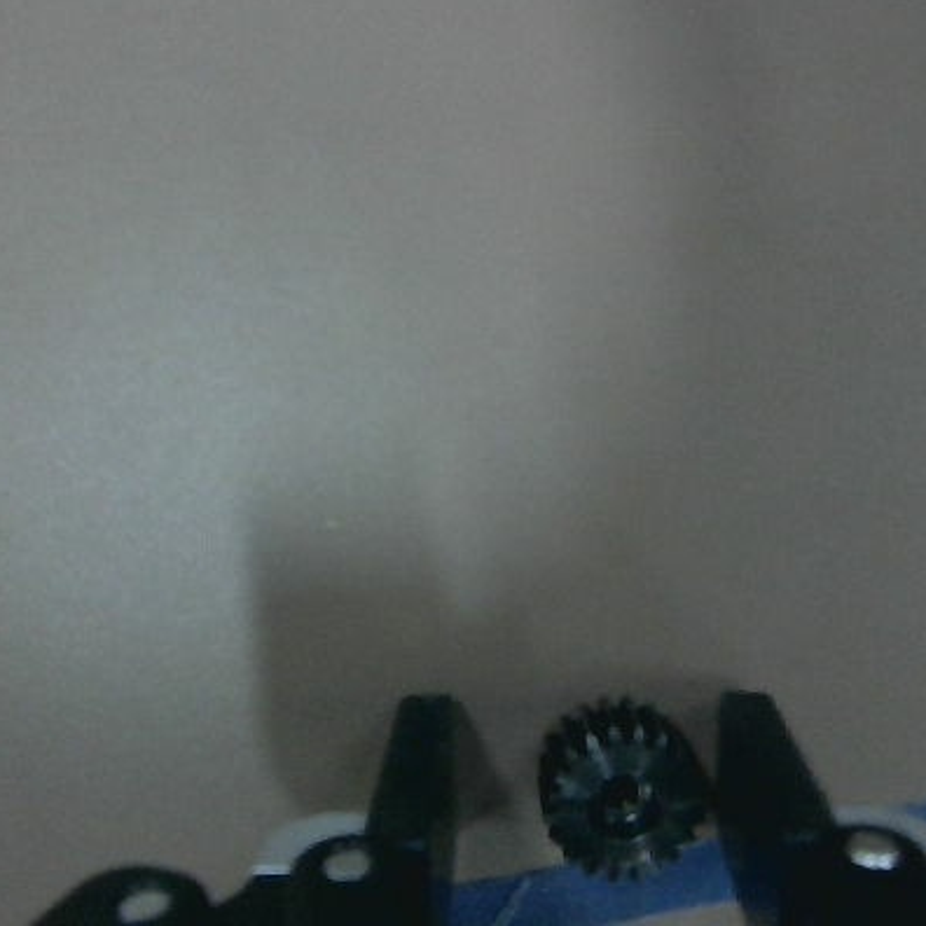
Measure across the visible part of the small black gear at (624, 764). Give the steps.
Actual span ≈ 2.4 cm
Endpoints: (624, 700), (624, 878)
Span in the image = 878 − 700 = 178 px
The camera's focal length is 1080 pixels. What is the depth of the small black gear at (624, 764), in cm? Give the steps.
Distance = focal length × actual span / span in the image = 1080 × 2.4 / 178 = 14.6 cm
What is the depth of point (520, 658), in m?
0.155
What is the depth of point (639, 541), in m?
0.154
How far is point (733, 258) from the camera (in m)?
0.150
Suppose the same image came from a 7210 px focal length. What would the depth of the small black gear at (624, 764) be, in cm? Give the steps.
Distance = focal length × actual span / span in the image = 7210 × 2.4 / 178 = 97.2 cm
